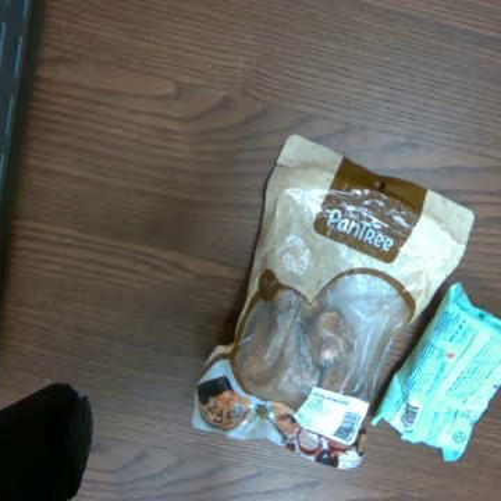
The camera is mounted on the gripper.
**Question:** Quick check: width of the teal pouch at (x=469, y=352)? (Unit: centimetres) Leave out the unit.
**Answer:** 7.1

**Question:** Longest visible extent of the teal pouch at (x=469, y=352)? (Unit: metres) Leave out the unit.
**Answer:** 0.119

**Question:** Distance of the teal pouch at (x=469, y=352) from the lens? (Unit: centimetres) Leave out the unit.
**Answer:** 33.7

